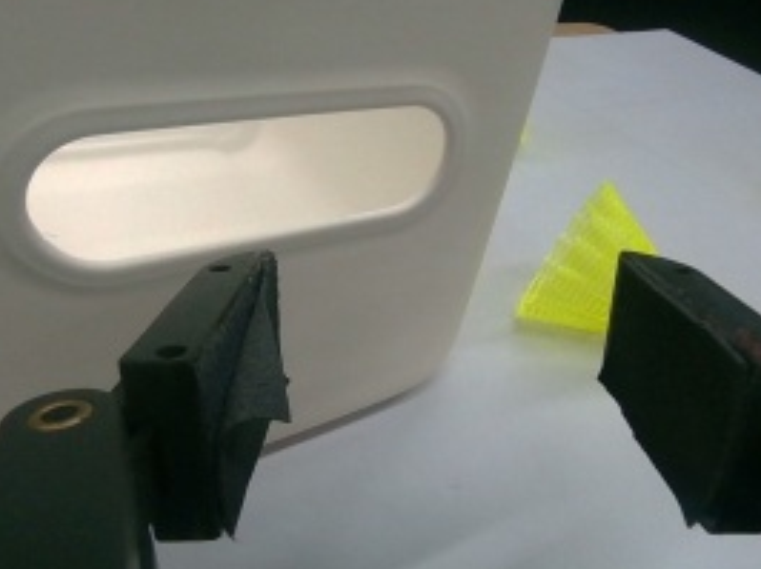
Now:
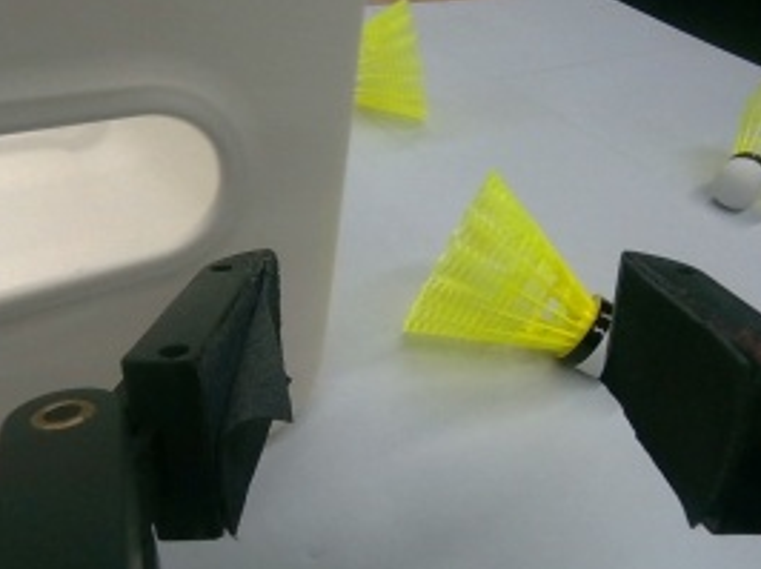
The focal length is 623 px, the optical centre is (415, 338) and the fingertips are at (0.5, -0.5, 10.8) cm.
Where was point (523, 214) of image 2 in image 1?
[632, 219]
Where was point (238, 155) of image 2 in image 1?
[461, 143]
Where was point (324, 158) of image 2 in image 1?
[506, 152]
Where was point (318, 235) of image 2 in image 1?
[488, 215]
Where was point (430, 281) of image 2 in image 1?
[538, 277]
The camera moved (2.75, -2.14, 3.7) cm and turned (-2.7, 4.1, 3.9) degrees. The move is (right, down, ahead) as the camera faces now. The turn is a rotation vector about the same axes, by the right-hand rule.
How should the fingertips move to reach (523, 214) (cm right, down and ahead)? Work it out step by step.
Match in image 1: (632, 219)
Lens distortion: small
Corrected for the turn = (632, 219) rotated by (2.7, -4.1, -3.9) degrees = (576, 178)
Parallax in x = 576 - 523 = 53 px
Pixels from centre = 576 - 415 = 161 px
Depth = (focal length * move right - pixels from centre * move ahead) / parallax = (623 * 2.75 - 161 * 3.7) / 53 = (1713.25 - 595.7) / 53 = 1117.55 / 53 = 21.1 cm
Right of the camera = (x - centre x) * depth / focal length = (523 - 415) * 21.1 / 623 = 3.7 cm
Down from the camera = (y - centre y) * depth / focal length = (214 - 338) * 21.1 / 623 = -4.2 cm
From the fingertips = (right, down, depth) - fingertips = (3.7, -4.2, 21.1) - (0.5, -0.5, 10.8) = (3.2, -3.7, 10.3) cm
Would closing now pinch that exact spot? no
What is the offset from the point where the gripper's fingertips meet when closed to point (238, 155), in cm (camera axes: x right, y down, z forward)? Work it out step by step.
Match in image 1: (461, 143)
Lens distortion: small
Corrected for the turn = (461, 143) rotated by (2.7, -4.1, -3.9) degrees = (402, 109)
Parallax in x = 402 - 238 = 164 px
Pixels from centre = 402 - 415 = -13 px
Depth = (focal length * move right - pixels from centre * move ahead) / parallax = (623 * 2.75 - (-13) * 3.7) / 164 = (1713.25 - (-48.1)) / 164 = 1761.35 / 164 = 10.7 cm
Right of the camera = (x - centre x) * depth / focal length = (238 - 415) * 10.7 / 623 = -3.0 cm
Down from the camera = (y - centre y) * depth / focal length = (155 - 338) * 10.7 / 623 = -3.1 cm
From the fingertips = (right, down, depth) - fingertips = (-3.0, -3.1, 10.7) - (0.5, -0.5, 10.8) = (-3.5, -2.6, -0.1) cm
Would closing now pinch that exact spot? no
